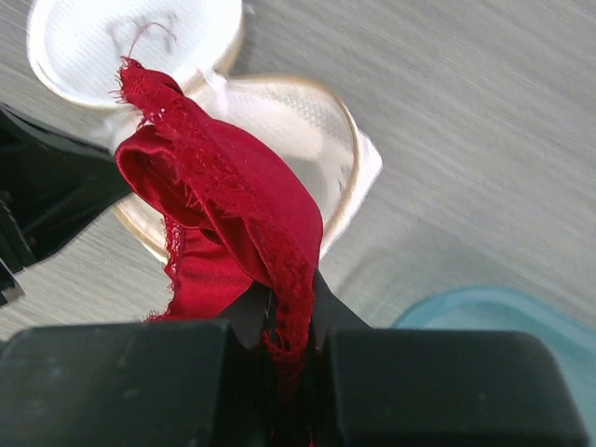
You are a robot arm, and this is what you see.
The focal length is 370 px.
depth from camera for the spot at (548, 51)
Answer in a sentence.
The spot at (548, 51) appears at a camera distance of 30.7 centimetres.

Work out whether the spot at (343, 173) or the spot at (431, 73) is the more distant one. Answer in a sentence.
Between the spot at (343, 173) and the spot at (431, 73), the greater distance from the camera belongs to the spot at (431, 73).

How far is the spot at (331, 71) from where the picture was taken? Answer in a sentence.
In this image, the depth of the spot at (331, 71) is roughly 30.7 centimetres.

